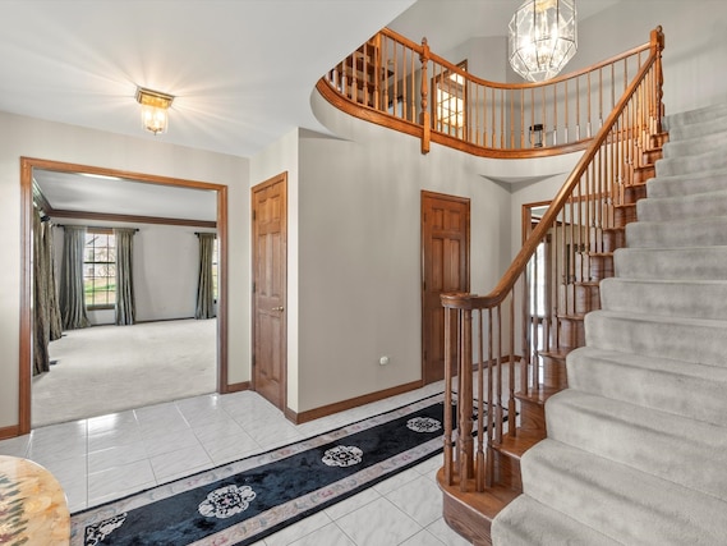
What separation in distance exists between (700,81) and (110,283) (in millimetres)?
11616

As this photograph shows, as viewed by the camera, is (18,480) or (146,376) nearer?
(18,480)

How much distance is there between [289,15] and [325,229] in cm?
174

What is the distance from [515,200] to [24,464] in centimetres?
525

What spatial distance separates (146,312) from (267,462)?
8491 mm

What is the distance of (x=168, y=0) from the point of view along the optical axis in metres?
1.72

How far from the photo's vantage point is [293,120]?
10.2ft

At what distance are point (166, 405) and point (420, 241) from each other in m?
3.02

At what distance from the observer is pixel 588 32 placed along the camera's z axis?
5.52 metres

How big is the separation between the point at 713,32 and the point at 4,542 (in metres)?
7.06

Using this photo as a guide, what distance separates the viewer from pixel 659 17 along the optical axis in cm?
481

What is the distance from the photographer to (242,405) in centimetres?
366

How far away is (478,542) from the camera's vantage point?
172cm

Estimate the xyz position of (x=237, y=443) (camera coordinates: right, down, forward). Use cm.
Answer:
(-95, 129, 289)

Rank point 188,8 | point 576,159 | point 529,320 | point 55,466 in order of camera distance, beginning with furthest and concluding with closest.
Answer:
point 576,159
point 55,466
point 529,320
point 188,8

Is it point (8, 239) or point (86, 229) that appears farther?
point (86, 229)

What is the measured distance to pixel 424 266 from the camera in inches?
159

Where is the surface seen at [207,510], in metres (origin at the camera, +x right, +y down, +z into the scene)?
(-0.84, 1.29, 2.08)

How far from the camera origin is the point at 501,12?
17.8 feet

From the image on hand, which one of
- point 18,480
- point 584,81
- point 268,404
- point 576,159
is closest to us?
point 18,480

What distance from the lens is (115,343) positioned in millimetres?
6936

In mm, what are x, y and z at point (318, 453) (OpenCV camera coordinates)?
(-312, 1276, 2679)
